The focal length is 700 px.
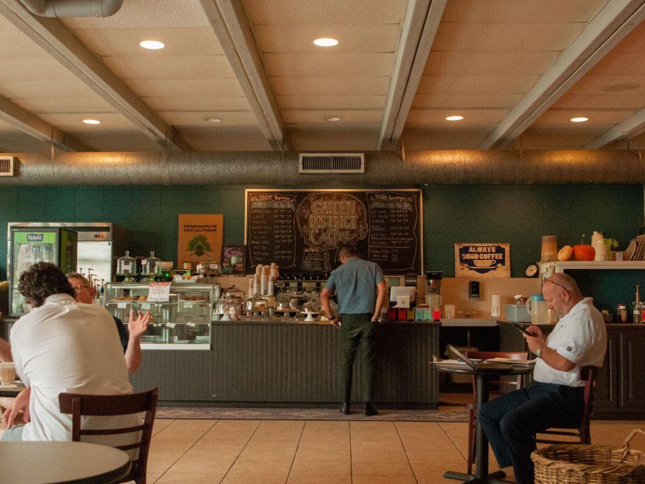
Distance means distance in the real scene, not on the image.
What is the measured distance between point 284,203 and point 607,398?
4410 millimetres

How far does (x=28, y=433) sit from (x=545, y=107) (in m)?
5.33

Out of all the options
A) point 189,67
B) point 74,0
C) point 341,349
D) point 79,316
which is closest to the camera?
point 79,316

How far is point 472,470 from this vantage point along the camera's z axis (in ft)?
16.1

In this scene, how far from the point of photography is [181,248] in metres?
9.03

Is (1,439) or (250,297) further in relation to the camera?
(250,297)

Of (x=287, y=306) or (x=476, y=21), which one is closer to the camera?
(x=476, y=21)

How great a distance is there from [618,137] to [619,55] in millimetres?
2627

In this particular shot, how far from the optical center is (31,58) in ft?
18.5

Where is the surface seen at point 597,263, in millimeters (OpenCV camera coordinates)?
(3081, 238, 7855)

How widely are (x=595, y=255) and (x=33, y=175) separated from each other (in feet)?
21.4

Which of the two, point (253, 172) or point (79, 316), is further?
point (253, 172)

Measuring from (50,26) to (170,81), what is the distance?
160cm

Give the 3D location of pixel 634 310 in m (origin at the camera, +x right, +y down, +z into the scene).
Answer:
(3.44, 0.75, 7.72)

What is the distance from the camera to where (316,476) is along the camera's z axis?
4.75m

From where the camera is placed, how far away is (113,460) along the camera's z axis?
2.13m

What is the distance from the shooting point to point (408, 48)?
16.4 feet

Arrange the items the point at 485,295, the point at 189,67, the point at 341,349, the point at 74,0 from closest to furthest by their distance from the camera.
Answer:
the point at 74,0, the point at 189,67, the point at 341,349, the point at 485,295

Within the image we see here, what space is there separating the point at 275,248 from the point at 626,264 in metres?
4.17

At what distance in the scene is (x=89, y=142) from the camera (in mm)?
8941

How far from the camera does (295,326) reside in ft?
23.8

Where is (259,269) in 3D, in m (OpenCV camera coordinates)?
(-0.75, 0.32, 8.31)

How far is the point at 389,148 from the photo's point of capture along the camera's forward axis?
8561mm
